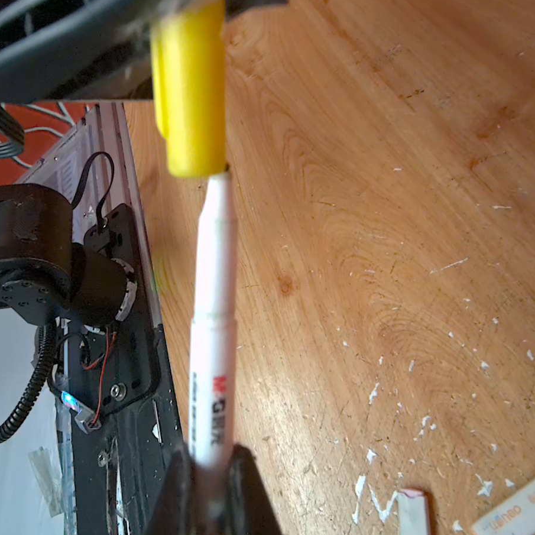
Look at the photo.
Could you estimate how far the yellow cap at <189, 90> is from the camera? 6.7 cm
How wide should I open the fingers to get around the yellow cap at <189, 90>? 1.3 cm
